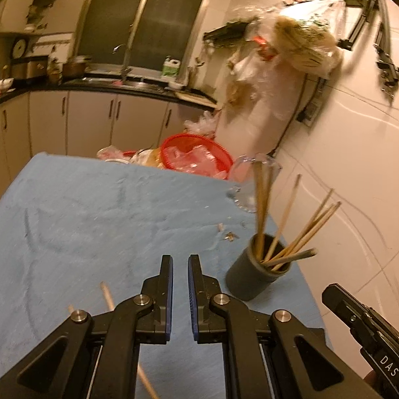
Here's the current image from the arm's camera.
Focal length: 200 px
distance the dark round holder at x=257, y=270 to the red basket at x=198, y=155: 61.6 centimeters
the dark round holder at x=257, y=270 camera depth: 27.2 centimeters
sensor-to-point at x=266, y=206 distance: 29.6 centimeters
distance the blue tablecloth at x=87, y=221 to the point at x=83, y=48: 196.5 centimeters
measured depth of the blue tablecloth at x=87, y=221: 33.2 centimeters
the red basket at x=198, y=155 distance from viewpoint: 81.2 centimeters
sensor-to-point at x=84, y=228 distance: 31.7 centimeters
